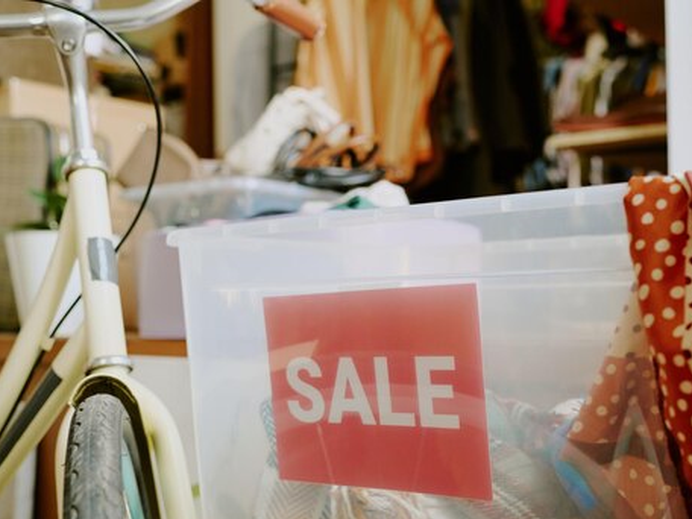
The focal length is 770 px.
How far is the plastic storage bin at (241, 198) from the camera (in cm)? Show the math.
Opposite edges: (148, 214), (338, 193)
Actual size ≈ 32.9 cm
Size in the image = √((338 - 148)² + (214 - 193)²) = 191 px
Depth = focal length × actual size / size in the image = 770 × 32.9 / 191 = 132.6 cm
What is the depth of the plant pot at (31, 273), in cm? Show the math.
Opposite edges: (39, 229), (59, 338)
Actual size ≈ 17.4 cm
Size in the image = √((59 - 39)² + (338 - 229)²) = 111 px
Depth = focal length × actual size / size in the image = 770 × 17.4 / 111 = 120.7 cm
